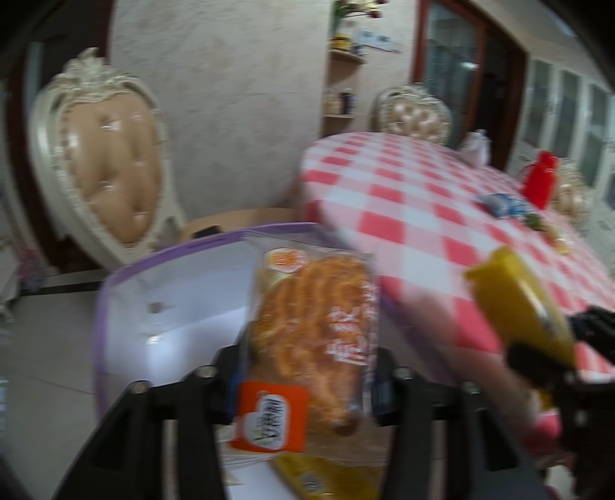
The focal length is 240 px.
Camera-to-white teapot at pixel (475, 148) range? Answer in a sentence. Looking through the camera, the white teapot at pixel (475, 148) is about 0.630 m away.
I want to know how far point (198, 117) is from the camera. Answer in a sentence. The depth of point (198, 117) is 0.816 m.
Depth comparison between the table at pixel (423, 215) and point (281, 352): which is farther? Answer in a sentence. Between the table at pixel (423, 215) and point (281, 352), the one lying at greater depth is the table at pixel (423, 215).
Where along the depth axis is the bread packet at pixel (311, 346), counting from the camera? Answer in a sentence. The depth of the bread packet at pixel (311, 346) is 0.085 m.
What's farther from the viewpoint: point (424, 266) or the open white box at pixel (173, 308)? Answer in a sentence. Checking point (424, 266) against the open white box at pixel (173, 308), the farther from the camera turns out to be the open white box at pixel (173, 308).
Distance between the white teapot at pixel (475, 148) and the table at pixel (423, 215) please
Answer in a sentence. The distance from the white teapot at pixel (475, 148) to the table at pixel (423, 215) is 0.685 m.
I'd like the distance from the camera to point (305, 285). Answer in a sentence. The camera is separated from point (305, 285) by 0.100 m.
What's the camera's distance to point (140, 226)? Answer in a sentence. Point (140, 226) has a depth from the camera of 0.468 m.
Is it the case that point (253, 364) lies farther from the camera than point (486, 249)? no
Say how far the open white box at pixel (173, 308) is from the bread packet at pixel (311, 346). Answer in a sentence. As the crow flies, the open white box at pixel (173, 308) to the bread packet at pixel (311, 346) is 0.230 m.
